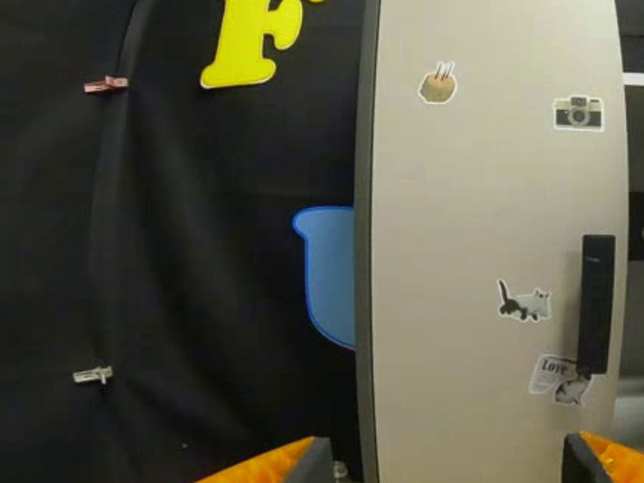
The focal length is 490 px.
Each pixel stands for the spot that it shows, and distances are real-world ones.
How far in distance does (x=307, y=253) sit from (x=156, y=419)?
0.634m

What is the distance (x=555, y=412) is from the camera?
0.426 meters

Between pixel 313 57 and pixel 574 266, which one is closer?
pixel 574 266

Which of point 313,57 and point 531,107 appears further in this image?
point 313,57

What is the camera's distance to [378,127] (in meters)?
0.483

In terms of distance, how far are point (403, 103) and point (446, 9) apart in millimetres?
133

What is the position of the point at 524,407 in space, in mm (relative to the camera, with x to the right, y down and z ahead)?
(202, 204, 439)

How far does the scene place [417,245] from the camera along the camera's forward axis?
472 millimetres

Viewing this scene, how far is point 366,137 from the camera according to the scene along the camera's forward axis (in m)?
0.487

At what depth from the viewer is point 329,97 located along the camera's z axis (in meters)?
0.935

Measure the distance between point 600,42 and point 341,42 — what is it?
63.8 cm

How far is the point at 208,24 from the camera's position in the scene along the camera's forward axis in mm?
1011

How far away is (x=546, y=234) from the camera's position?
42.0 cm

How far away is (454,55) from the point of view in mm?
448

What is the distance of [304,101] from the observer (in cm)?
95.3

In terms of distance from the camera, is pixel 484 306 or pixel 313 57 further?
pixel 313 57

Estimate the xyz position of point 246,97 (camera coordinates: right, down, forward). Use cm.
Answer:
(-17.8, -34.8, 99.0)

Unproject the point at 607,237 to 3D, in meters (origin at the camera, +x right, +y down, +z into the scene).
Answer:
(0.249, -0.003, 0.363)

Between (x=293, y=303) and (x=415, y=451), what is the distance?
0.540 m

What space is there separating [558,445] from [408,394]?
7.06 inches

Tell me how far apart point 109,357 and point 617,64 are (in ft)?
3.865
